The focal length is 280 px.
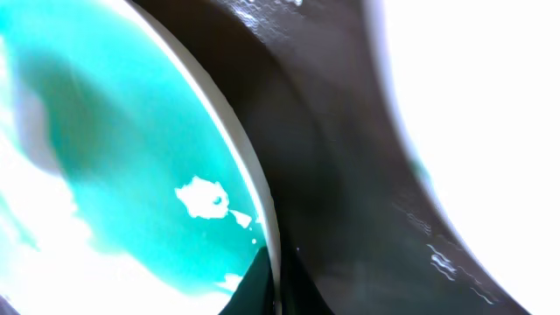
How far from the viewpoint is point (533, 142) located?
62 millimetres

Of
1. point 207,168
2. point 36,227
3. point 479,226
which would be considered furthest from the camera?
point 36,227

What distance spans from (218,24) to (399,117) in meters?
0.05

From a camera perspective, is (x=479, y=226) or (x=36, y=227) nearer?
(x=479, y=226)

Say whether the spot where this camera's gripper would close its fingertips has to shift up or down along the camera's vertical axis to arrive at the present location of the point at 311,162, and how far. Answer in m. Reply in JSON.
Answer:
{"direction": "up", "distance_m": 0.033}

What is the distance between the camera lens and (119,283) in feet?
0.44

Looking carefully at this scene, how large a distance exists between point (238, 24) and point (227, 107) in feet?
0.07

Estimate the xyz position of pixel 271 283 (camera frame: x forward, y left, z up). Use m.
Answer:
(0.075, 0.002, -0.034)

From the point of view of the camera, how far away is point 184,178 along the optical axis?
3.89 inches

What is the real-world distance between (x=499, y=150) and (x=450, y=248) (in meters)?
0.03

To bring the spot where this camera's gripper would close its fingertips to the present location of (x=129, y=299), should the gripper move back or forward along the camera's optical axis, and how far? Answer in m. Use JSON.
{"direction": "forward", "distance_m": 0.039}

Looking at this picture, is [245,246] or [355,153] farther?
[245,246]

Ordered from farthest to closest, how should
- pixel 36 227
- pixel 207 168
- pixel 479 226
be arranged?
pixel 36 227 → pixel 207 168 → pixel 479 226

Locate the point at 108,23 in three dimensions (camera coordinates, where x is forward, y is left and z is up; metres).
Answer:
(0.085, 0.051, 0.040)

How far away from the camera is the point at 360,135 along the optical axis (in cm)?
7.4

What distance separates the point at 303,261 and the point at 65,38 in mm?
110

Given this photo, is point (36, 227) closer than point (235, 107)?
No

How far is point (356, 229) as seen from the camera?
3.31 inches

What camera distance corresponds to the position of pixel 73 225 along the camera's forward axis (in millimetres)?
133

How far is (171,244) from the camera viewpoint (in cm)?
11.3

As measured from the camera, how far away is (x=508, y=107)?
6.1cm

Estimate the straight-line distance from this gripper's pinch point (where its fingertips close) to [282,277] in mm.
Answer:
17

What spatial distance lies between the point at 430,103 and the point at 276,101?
3.8 centimetres

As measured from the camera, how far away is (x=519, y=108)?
2.37 inches

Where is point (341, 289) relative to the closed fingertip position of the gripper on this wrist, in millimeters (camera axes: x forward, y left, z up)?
(-1, -22, -9)

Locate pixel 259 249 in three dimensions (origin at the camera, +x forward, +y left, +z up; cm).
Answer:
(8.8, 0.6, -2.9)

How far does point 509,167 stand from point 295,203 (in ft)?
0.18
